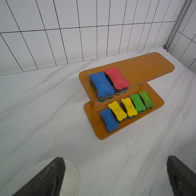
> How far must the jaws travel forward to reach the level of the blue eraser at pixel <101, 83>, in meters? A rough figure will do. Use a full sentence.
The approach depth from the fingertips to the blue eraser at pixel <101, 83> is about 0.16 m.
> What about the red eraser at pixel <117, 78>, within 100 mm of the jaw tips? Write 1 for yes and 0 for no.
0
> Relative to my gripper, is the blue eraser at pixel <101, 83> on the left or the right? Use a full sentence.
Relative to the gripper, the blue eraser at pixel <101, 83> is on the left.
